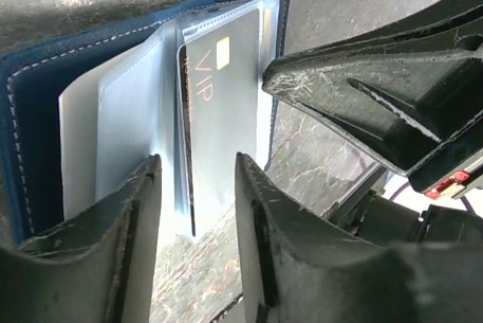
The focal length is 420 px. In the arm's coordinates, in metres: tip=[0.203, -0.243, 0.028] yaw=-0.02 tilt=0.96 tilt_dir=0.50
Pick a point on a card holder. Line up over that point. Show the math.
Card holder: pixel (28, 78)
Where the gripper would land: (180, 160)
Offset right in the image: about -0.047 m
Offset up in the image: about 0.044 m
Image right, in the arm's axes = (cos(yaw), sin(yaw)) = (cos(-0.02), sin(-0.02)) = (1.000, -0.020)
Image up, in the arm's axes = (-sin(yaw), cos(yaw)) = (0.020, 1.000)
Move = offset right * image right + offset up * image up = -0.047 * (1.000, -0.020) + 0.044 * (0.020, 1.000) = (-0.046, 0.045) m
Target = tip + move = (0.203, -0.243) + (-0.046, 0.045) = (0.157, -0.198) m
Distance to move = sqrt((-0.046)^2 + 0.045^2) = 0.064 m
Lined up to begin with (within 0.02 m)? 0.064 >= 0.02, so no
